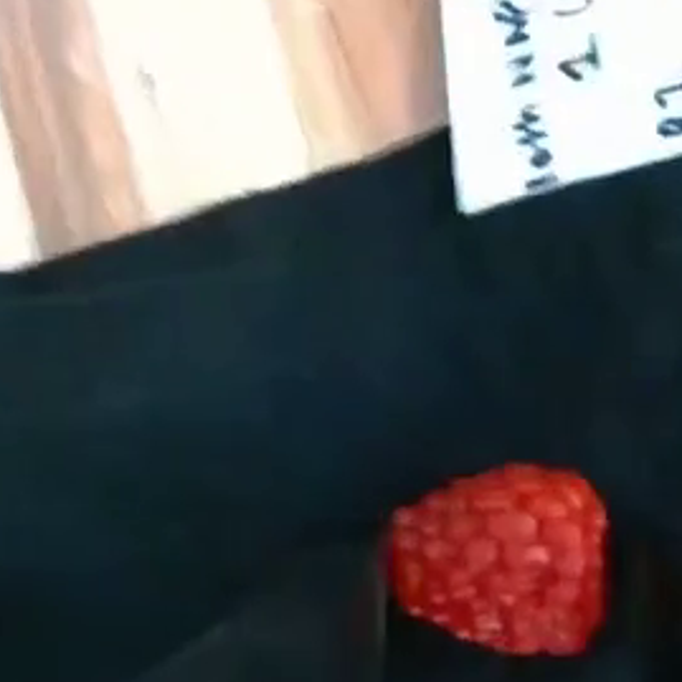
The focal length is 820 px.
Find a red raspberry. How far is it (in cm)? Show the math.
Pixel: (500, 538)
Opposite edges: (496, 470), (496, 647)
Size in the image = 647 - 470 = 177 px
Physical size ≈ 2.1 cm
Depth = focal length · physical size / size in the image = 820 · 2.1 / 177 = 9.7 cm
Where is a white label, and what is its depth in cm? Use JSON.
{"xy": [584, 29], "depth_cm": 10.9}
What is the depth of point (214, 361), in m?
0.10
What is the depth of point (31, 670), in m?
0.10
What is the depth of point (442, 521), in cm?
9.7
